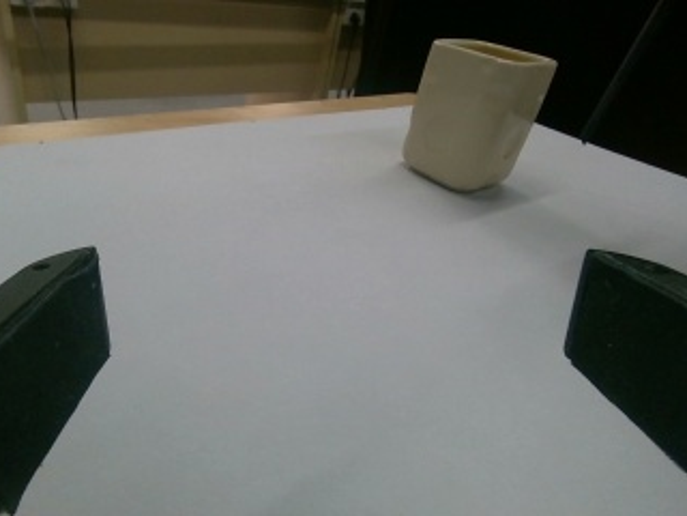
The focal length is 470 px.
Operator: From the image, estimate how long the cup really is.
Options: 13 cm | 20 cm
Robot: 13 cm
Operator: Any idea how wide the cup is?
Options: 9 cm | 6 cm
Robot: 9 cm
